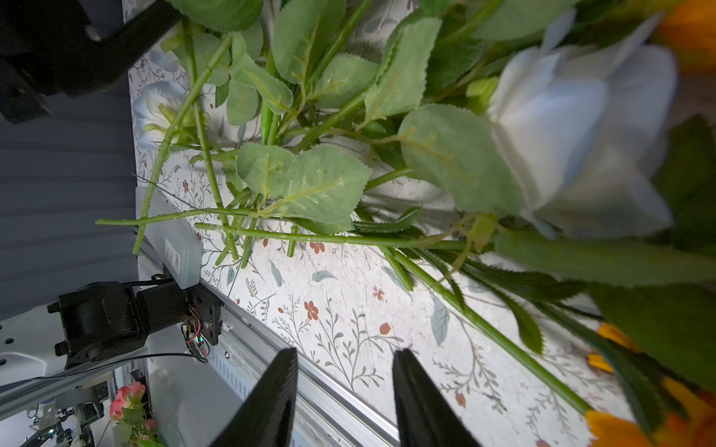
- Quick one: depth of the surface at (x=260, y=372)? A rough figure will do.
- Maybe 12 in.
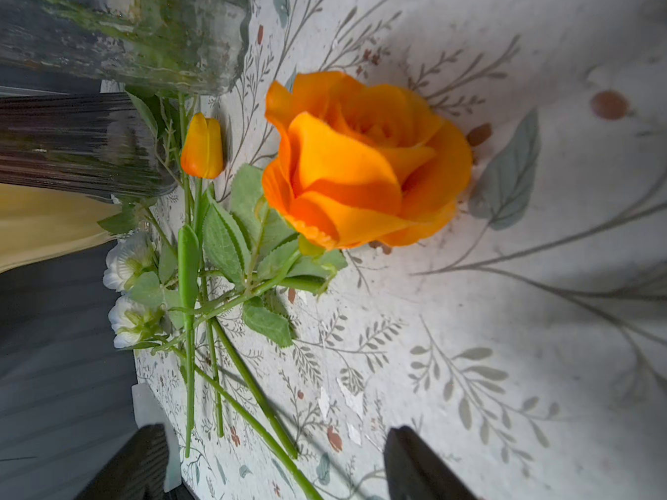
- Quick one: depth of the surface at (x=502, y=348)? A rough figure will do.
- Maybe 5 in.
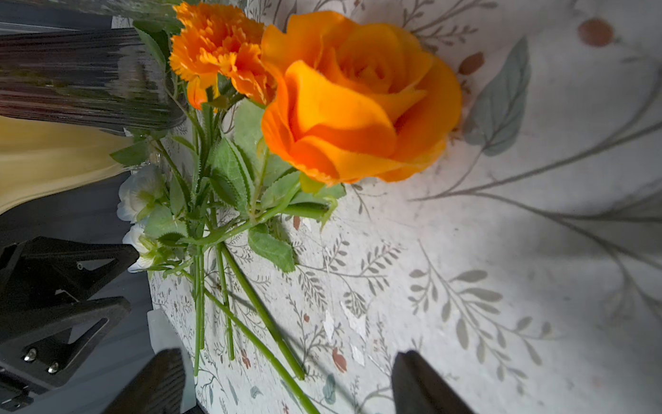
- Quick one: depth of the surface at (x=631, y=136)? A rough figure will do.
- Maybe 4 in.
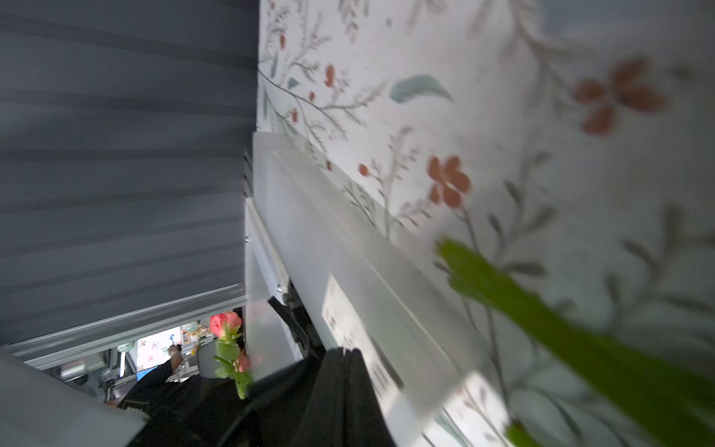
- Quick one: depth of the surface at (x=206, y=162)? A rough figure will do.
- Maybe 14 in.
